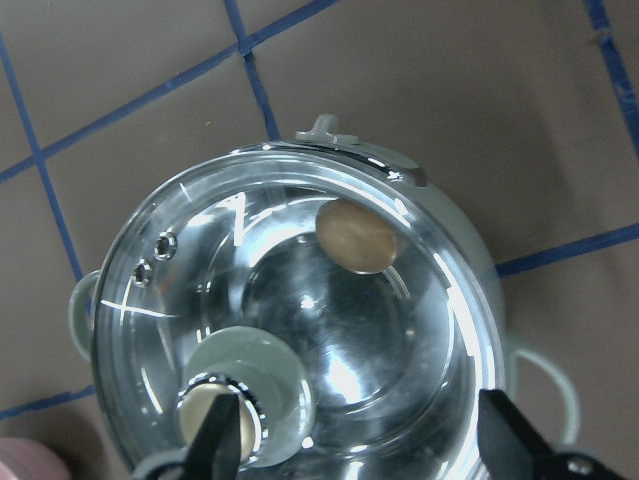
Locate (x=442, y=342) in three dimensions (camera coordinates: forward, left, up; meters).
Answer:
(0.289, -0.073, -0.066)

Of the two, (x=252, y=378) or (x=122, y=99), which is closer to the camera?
(x=252, y=378)

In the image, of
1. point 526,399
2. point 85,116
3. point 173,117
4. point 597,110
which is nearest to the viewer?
point 597,110

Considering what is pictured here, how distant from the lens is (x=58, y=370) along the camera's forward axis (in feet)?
1.577

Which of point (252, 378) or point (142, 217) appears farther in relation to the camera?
point (142, 217)

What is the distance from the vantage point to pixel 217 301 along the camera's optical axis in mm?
319

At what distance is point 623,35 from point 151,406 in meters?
0.386

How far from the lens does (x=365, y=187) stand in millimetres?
234

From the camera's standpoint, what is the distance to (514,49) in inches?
12.58

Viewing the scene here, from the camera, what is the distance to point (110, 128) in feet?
1.405

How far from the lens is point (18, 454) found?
44.4cm

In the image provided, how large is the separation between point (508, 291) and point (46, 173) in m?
0.440

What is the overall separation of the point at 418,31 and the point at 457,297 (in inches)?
8.29

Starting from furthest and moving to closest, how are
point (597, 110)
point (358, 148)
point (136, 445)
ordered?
point (597, 110) → point (136, 445) → point (358, 148)

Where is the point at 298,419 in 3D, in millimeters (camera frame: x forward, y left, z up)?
(213, 13, -84)

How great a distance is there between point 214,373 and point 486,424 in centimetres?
12.1

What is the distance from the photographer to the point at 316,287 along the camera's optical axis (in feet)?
1.085

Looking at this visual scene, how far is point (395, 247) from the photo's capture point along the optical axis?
27.6 centimetres

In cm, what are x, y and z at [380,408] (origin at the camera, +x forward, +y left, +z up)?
(31.1, -3.7, -11.5)

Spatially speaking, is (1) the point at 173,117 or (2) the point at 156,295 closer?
(2) the point at 156,295

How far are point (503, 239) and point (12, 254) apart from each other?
1.582 feet

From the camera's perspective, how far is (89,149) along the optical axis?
438 millimetres

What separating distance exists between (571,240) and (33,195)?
0.491 m
